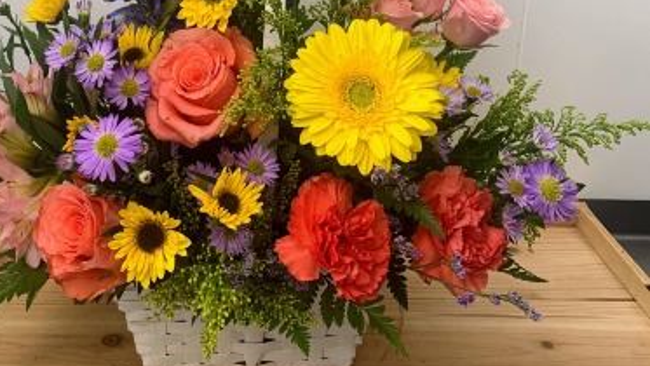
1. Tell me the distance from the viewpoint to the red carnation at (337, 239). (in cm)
~93.0 cm
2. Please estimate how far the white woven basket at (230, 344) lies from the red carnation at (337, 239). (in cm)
~14.2 cm
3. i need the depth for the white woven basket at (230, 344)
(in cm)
~101.4 cm
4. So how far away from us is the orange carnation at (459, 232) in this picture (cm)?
~95.3 cm
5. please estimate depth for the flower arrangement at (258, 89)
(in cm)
~94.4 cm
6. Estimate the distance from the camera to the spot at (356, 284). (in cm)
~93.6 cm
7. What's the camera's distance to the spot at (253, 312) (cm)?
~95.9 cm
